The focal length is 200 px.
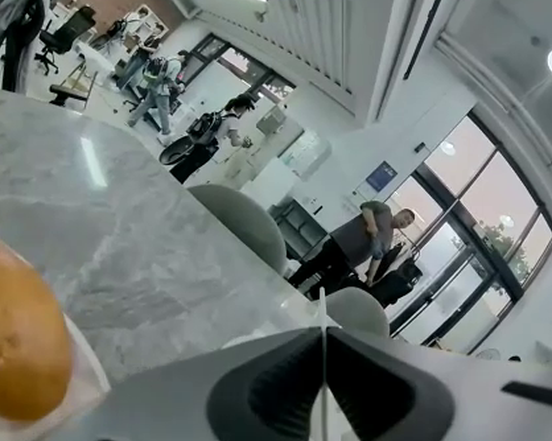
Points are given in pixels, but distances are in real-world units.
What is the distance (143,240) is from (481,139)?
189.59 inches

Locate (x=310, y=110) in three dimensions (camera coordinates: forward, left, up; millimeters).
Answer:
(3089, -524, 1862)

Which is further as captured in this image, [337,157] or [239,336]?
[337,157]

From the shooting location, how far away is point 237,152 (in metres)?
2.934

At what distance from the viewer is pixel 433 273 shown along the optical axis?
8.789ft

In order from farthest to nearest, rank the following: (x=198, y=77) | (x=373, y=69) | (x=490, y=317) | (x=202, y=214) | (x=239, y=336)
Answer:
(x=198, y=77) → (x=490, y=317) → (x=373, y=69) → (x=202, y=214) → (x=239, y=336)

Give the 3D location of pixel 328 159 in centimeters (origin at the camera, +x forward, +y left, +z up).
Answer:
(297.4, -79.0, 97.5)

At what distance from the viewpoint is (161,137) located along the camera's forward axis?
353.5 cm

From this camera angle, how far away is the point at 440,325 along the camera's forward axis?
2.555 metres

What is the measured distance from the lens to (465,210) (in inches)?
98.35

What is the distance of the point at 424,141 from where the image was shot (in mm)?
2567

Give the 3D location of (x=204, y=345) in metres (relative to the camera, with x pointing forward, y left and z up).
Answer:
(0.166, 0.071, -0.113)

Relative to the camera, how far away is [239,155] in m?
2.920

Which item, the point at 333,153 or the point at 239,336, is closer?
the point at 239,336

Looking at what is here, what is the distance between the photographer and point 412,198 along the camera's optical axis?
282.8cm

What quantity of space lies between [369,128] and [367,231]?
6.418ft

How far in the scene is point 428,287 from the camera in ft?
8.789

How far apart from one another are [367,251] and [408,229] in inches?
62.84

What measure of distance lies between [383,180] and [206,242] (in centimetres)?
305.2

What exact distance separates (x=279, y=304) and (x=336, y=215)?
2.738 m

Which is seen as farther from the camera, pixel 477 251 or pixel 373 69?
pixel 477 251

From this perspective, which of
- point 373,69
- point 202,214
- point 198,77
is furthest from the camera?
point 198,77

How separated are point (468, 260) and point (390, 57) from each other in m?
3.481
